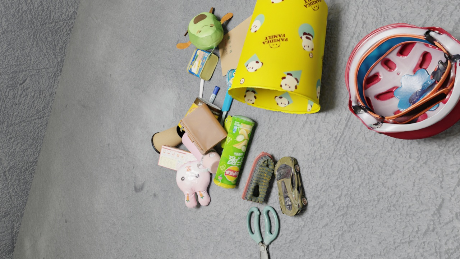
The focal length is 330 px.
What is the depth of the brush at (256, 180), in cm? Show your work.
Edges: (268, 153), (251, 201)
Actual size across the line of sight ~ 14.4 cm
Size in pixels = sqrt((268 - 251)**2 + (201 - 153)**2) = 51 px
Depth = focal length * actual size / size in pixels = 330 * 14.4 / 51 = 93.2 cm
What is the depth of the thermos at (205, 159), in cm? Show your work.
Edges: (183, 134), (217, 166)
Actual size across the line of sight ~ 15.7 cm
Size in pixels = sqrt((217 - 183)**2 + (166 - 134)**2) = 47 px
Depth = focal length * actual size / size in pixels = 330 * 15.7 / 47 = 110.2 cm
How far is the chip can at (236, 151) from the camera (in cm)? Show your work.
Edges: (245, 116), (222, 187)
Actual size across the line of sight ~ 22.8 cm
Size in pixels = sqrt((245 - 222)**2 + (187 - 116)**2) = 75 px
Depth = focal length * actual size / size in pixels = 330 * 22.8 / 75 = 100.3 cm
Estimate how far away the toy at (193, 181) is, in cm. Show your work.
Edges: (193, 160), (193, 207)
Actual size across the line of sight ~ 15.9 cm
Size in pixels = 207 - 160 = 47 px
Depth = focal length * actual size / size in pixels = 330 * 15.9 / 47 = 111.6 cm
